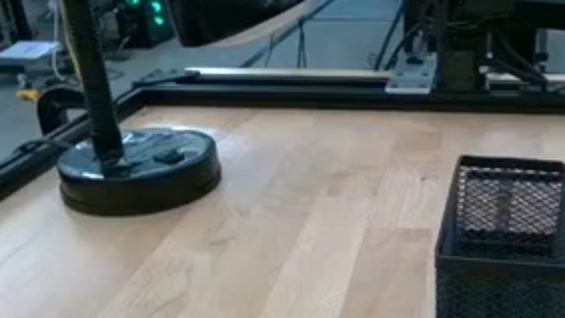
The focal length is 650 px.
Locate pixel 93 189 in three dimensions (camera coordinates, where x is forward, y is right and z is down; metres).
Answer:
(0.530, -0.140, 0.025)

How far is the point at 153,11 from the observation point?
17.391 feet

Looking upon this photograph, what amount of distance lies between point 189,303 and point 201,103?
419 mm

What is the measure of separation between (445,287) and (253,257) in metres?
0.235

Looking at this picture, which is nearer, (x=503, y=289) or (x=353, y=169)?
(x=503, y=289)

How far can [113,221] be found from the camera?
524mm

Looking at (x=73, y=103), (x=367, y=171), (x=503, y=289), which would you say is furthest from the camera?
(x=73, y=103)

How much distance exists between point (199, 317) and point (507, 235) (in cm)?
18.8

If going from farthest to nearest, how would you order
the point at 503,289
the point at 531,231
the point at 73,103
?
1. the point at 73,103
2. the point at 531,231
3. the point at 503,289

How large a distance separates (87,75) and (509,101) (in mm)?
419

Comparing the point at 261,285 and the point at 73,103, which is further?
the point at 73,103

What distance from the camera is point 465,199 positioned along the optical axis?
31.4 cm

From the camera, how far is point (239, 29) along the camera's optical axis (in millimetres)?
479

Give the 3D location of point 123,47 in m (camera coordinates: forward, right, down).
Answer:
(5.215, -1.123, -0.798)

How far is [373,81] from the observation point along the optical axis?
0.788 metres

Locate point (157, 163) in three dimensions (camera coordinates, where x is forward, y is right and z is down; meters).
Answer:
(0.550, -0.096, 0.005)

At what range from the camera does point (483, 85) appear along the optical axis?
71.7cm

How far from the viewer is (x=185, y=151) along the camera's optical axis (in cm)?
56.9

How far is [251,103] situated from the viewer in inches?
30.71

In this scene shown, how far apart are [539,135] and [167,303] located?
41.1 cm

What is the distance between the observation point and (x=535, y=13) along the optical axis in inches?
42.12

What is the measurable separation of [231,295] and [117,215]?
6.26 inches

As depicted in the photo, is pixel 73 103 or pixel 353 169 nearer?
pixel 353 169
